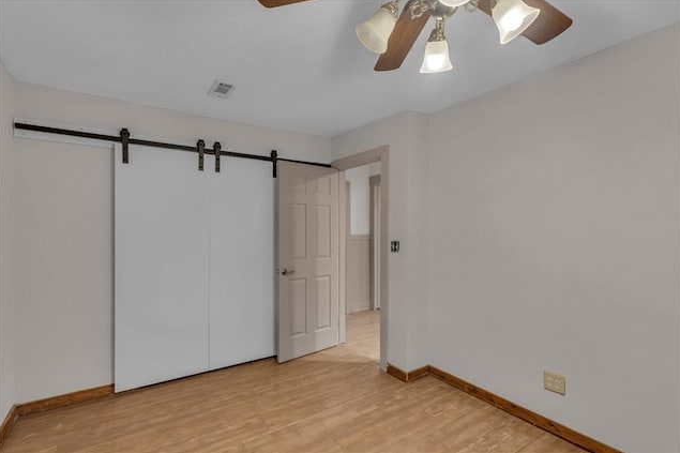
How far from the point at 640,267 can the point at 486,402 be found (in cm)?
143

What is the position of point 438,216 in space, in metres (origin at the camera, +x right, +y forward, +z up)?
(0.87, 3.01, 0.09)

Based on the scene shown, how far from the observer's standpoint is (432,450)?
6.69 feet

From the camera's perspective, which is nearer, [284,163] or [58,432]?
[58,432]

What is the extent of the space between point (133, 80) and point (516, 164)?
2.78m

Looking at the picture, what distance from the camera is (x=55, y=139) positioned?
2468mm

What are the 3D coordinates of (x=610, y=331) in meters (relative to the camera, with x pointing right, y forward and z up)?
(1.56, 1.97, -0.60)

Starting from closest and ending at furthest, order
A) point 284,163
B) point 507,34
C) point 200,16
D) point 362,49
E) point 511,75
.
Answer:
point 507,34 < point 200,16 < point 362,49 < point 511,75 < point 284,163

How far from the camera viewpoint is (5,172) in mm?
2205

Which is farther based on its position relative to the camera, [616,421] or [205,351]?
[205,351]

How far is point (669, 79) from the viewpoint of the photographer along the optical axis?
5.78 feet

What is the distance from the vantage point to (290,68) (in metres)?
2.21

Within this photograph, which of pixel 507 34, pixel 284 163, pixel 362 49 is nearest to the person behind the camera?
pixel 507 34

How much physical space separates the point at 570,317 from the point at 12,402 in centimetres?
371

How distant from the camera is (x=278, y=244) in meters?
3.36

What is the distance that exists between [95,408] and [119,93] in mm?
2351

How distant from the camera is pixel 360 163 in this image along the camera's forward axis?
3.48m

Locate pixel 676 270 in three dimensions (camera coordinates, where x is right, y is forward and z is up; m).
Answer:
(1.71, 1.74, -0.22)

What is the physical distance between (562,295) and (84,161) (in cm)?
353

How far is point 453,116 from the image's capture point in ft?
9.50

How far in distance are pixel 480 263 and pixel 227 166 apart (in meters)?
2.39

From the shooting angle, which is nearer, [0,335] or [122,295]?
[0,335]

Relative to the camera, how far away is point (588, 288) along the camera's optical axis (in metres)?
2.06
